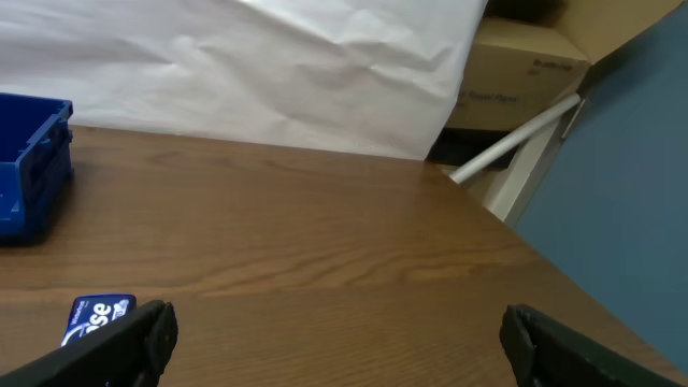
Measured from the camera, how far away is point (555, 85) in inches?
29.43

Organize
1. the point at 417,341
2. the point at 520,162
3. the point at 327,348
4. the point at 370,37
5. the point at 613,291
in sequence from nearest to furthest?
the point at 327,348 < the point at 417,341 < the point at 370,37 < the point at 613,291 < the point at 520,162

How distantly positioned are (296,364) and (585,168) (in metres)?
0.788

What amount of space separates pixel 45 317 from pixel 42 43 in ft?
1.239

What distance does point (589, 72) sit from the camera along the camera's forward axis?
2.581 ft

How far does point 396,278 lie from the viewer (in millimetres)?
403

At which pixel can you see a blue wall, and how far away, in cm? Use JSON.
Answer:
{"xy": [634, 194], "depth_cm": 68.5}

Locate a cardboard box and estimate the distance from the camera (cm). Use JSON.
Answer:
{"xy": [532, 69], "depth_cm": 71.5}

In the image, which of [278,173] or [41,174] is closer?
[41,174]

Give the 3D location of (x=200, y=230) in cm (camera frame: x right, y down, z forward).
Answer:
(-15.5, 3.7, 38.6)

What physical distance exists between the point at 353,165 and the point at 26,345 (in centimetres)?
50.4

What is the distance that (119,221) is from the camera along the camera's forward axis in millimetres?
364

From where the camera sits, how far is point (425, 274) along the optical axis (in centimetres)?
42.6

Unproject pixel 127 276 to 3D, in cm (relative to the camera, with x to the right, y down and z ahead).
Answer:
(-18.9, 7.1, 30.8)

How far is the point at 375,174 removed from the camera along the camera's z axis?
64.2 centimetres

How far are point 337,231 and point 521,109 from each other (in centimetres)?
57.5

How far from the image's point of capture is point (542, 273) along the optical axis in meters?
0.499

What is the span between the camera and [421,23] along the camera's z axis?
59.3cm
